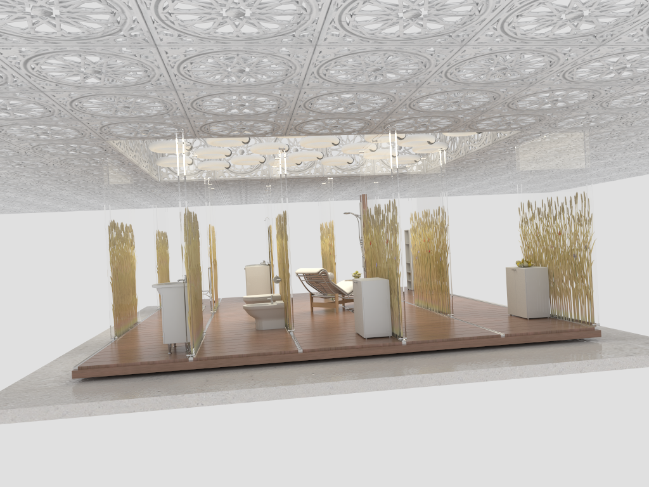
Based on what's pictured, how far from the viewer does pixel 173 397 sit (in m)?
5.41

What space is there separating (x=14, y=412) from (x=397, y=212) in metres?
4.53

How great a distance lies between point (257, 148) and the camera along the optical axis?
10.2 m

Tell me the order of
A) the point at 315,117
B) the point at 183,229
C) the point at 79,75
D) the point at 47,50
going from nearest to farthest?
1. the point at 47,50
2. the point at 79,75
3. the point at 183,229
4. the point at 315,117

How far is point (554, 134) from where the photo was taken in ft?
25.4

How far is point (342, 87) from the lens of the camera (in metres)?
5.70

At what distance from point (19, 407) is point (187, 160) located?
3182mm

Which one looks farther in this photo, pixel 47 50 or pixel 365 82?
pixel 365 82

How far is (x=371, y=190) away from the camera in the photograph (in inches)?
310

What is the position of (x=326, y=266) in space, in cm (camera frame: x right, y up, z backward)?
(5, -52, -1264)

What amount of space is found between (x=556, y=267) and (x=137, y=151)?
7.28m

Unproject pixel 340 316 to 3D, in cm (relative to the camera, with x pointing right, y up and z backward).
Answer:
(26, -122, -937)

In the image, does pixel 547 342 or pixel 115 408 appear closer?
pixel 115 408

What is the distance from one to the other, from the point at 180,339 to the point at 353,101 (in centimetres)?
345

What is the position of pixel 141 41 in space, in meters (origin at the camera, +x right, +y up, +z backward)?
(-1.37, 1.51, -4.20)

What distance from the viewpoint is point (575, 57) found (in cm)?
511

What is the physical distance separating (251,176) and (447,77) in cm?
786

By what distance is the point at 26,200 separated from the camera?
15032 mm

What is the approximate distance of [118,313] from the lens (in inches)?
324

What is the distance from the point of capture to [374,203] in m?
7.69

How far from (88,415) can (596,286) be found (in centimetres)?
602

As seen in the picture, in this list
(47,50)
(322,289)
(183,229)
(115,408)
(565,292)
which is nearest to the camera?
(47,50)

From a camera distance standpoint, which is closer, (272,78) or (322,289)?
(272,78)
